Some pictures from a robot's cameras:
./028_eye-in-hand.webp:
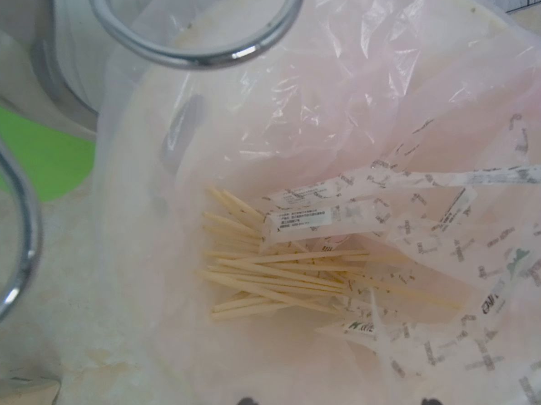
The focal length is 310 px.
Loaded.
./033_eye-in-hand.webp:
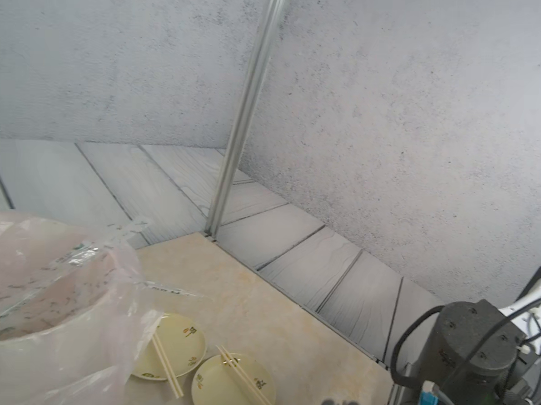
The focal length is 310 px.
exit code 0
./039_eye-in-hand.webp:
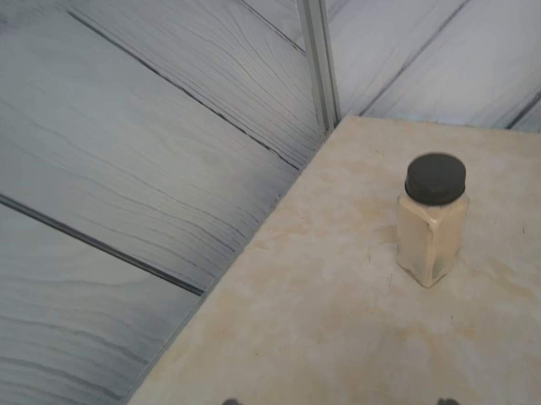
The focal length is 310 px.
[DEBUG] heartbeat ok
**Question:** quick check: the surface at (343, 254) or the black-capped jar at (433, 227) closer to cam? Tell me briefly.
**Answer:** The black-capped jar at (433, 227), I think.

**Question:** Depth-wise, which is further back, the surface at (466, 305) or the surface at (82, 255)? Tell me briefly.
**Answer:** The surface at (82, 255) lies farther out.

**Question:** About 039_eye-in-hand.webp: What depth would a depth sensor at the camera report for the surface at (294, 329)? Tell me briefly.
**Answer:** About 26 cm.

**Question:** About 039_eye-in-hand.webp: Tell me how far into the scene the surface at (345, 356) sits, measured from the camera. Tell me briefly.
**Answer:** Approximately 23 cm.

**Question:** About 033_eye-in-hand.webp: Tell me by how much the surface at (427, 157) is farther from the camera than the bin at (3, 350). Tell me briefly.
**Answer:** Just about 39 cm.

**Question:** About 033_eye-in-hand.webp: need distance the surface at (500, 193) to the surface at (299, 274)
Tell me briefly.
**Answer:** My estimate is 55 cm.

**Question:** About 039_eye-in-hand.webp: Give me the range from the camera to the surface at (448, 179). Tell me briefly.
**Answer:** Somewhere near 19 cm.

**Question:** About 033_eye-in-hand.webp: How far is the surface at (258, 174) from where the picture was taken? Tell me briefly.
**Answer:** That's 93 cm.

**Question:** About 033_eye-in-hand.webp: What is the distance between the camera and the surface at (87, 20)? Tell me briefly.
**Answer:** 56 cm, roughly.

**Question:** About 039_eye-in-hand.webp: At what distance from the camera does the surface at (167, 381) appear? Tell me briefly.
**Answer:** The surface at (167, 381) sits about 26 cm away.

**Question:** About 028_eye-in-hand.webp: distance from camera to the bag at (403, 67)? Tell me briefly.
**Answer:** Looks like 16 cm.

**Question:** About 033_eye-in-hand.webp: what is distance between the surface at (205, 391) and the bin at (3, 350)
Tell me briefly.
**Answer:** roughly 34 cm

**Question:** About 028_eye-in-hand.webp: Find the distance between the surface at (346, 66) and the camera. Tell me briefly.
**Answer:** It's 18 cm away.

